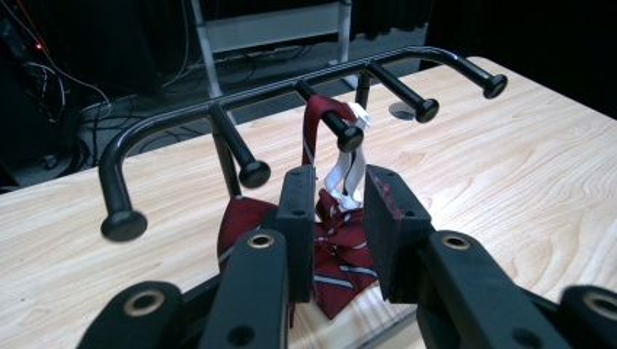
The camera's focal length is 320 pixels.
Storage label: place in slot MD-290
Tell me whether pixel [115, 275] is closer to the camera than pixel [427, 172]. Reply YES or NO.
Answer: YES.
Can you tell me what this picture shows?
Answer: A black gripper reaches toward a dark red striped bow tie hanging from a black rack with several pegs on a light wooden table.
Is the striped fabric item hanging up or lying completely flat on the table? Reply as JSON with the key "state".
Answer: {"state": "hanging up"}
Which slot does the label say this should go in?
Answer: Slot MD-290
Is pixel [133, 121] nearer the camera than the rack at [248, 102] is? Reply YES or NO.
Answer: NO.
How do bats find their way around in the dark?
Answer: Many bats use echolocation, making high-pitched calls and listening for the echoes.
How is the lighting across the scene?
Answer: The tabletop is brightly lit while the background is quite dark.
Along the viewing direction, how far away is pixel [430, 290], in cm? Say it as you would aloud.
Answer: Seven centimetres.
